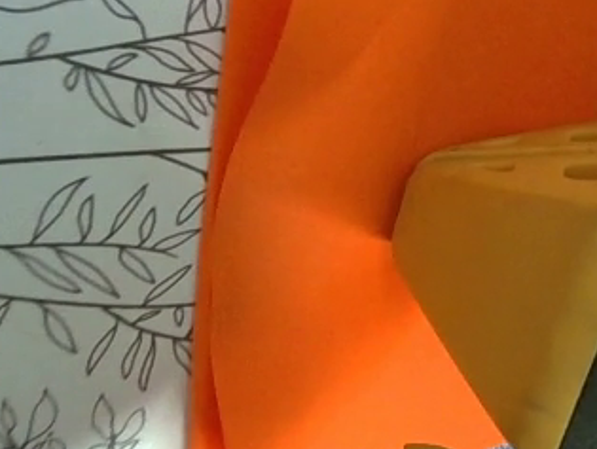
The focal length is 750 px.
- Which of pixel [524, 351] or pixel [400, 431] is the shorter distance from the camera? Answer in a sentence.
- Depth-wise, of pixel [524, 351] and pixel [400, 431], the nearer is pixel [524, 351].
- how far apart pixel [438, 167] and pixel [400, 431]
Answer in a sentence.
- Taking depth into account, pixel [438, 167] and pixel [400, 431] are 2.2 inches apart.
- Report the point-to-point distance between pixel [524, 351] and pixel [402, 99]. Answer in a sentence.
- As the crow flies, pixel [524, 351] to pixel [402, 99] is 1.5 inches.
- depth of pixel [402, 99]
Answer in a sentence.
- The distance between the lens and pixel [402, 99] is 4.0 inches.
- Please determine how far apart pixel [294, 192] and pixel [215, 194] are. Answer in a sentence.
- The real-world distance between pixel [294, 192] and pixel [215, 194] is approximately 0.4 inches.
